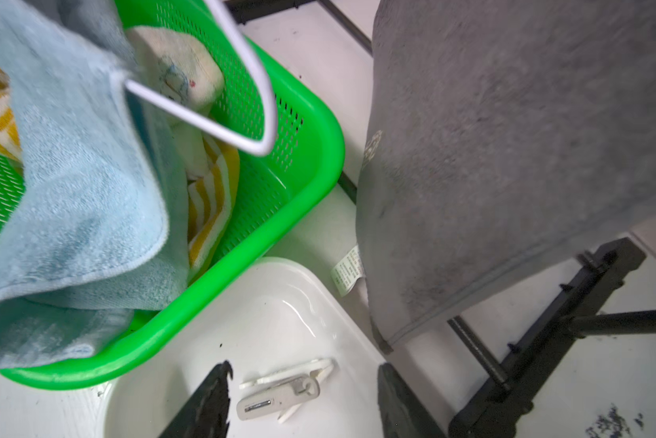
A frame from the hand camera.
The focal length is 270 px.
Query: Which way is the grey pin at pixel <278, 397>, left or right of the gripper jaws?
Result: Left, I think.
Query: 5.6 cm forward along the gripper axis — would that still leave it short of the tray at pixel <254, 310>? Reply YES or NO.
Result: YES
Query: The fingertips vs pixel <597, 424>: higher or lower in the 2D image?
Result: The fingertips are higher in the 2D image.
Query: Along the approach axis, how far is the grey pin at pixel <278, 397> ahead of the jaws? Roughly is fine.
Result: The grey pin at pixel <278, 397> is 6 cm ahead.
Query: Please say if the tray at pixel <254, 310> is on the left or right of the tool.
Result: Going by the photo, left.
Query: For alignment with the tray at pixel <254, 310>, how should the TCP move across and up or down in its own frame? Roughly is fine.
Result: The in-plane displacement from the gripper axis to the tray at pixel <254, 310> amounts to 5 cm left and 9 cm down.
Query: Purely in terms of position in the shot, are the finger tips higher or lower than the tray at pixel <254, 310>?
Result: The finger tips are lower in the shot.
